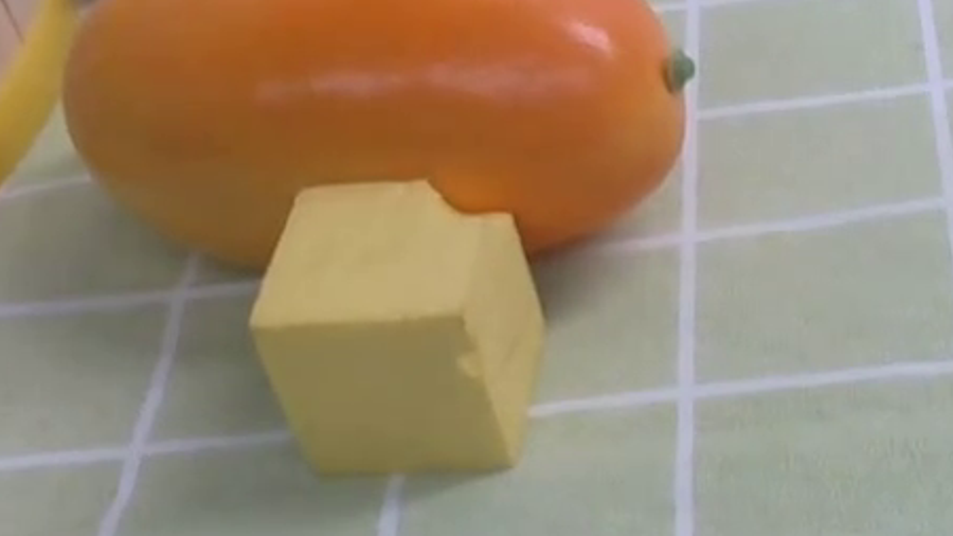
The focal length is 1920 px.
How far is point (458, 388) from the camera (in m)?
0.32
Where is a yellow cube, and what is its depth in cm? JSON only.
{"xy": [394, 320], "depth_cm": 30.6}
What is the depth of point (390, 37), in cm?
33.2
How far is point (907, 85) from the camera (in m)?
0.38
